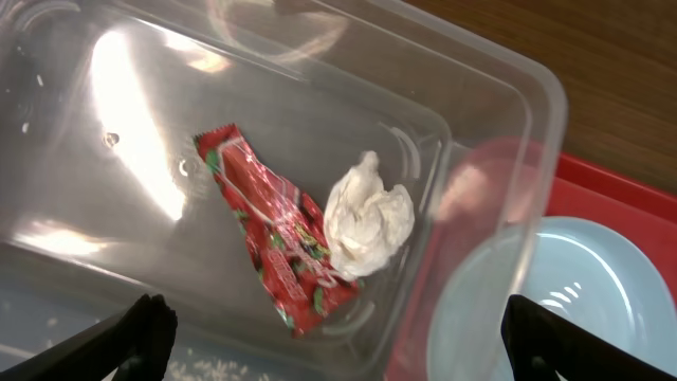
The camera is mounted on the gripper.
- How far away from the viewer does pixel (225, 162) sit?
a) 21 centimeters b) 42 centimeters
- a
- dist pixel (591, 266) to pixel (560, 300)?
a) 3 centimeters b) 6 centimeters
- a
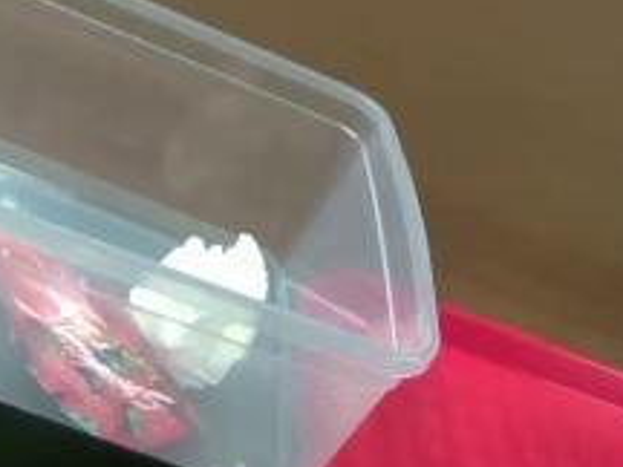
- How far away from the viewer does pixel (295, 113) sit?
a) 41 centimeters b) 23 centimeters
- a
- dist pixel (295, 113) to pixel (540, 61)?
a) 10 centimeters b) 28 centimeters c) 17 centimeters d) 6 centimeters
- b
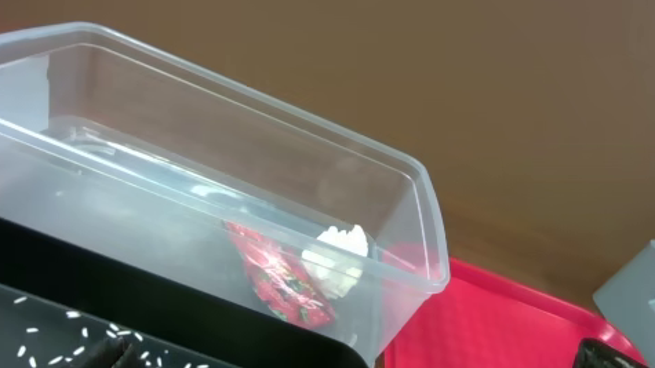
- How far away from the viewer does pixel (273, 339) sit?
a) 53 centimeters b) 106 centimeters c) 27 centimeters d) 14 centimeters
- c
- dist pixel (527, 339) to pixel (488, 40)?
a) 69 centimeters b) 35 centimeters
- b
